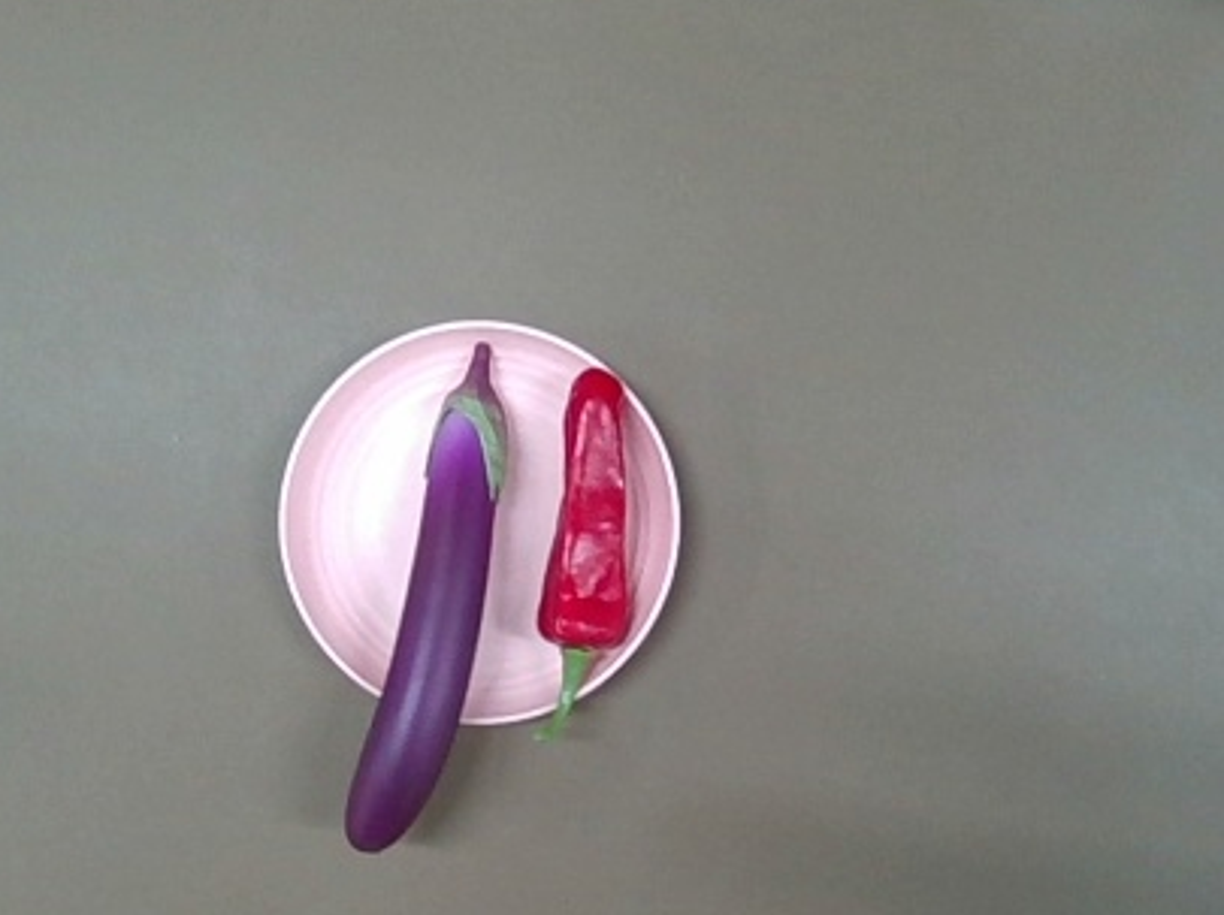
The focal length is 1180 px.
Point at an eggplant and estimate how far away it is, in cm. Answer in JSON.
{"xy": [415, 720], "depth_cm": 53.6}
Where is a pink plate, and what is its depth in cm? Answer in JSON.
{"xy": [355, 475], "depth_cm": 59.6}
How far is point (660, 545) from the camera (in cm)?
58.1
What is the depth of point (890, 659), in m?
0.593
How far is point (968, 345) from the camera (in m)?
0.583
